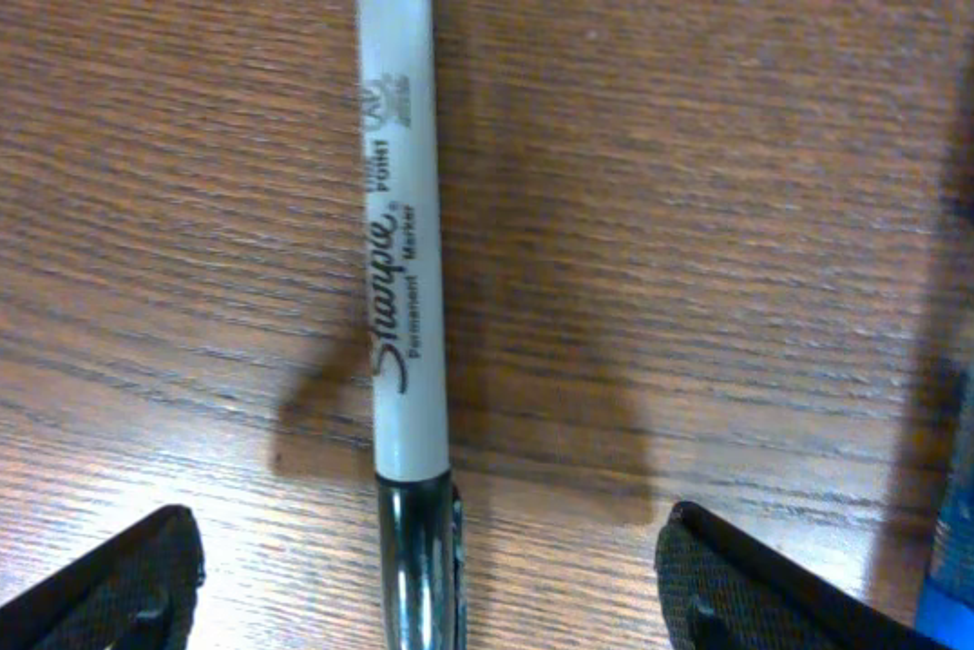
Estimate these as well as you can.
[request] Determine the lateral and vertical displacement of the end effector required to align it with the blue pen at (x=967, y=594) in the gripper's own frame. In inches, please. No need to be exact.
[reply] 3 inches right, 0 inches down
